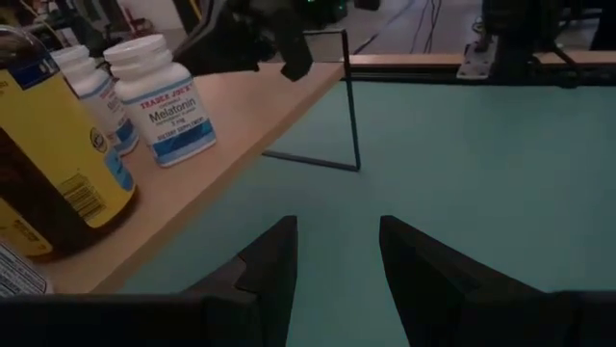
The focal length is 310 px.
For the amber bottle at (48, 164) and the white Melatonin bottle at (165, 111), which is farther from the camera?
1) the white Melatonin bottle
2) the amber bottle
1
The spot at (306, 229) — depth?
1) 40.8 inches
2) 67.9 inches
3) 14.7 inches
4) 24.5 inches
3
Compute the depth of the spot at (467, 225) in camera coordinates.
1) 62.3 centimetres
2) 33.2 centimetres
2
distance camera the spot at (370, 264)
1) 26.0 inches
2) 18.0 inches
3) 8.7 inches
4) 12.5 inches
4
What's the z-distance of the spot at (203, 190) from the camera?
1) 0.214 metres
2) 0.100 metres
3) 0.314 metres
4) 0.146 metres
1
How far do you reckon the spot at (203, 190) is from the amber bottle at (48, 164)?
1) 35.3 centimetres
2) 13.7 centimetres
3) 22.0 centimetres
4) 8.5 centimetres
4
